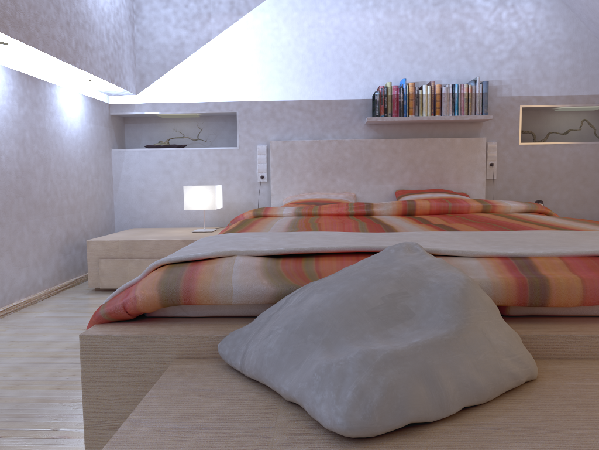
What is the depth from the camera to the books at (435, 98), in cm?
390.7
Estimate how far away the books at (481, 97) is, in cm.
389.8
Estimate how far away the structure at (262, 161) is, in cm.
411.0
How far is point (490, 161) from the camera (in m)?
4.019
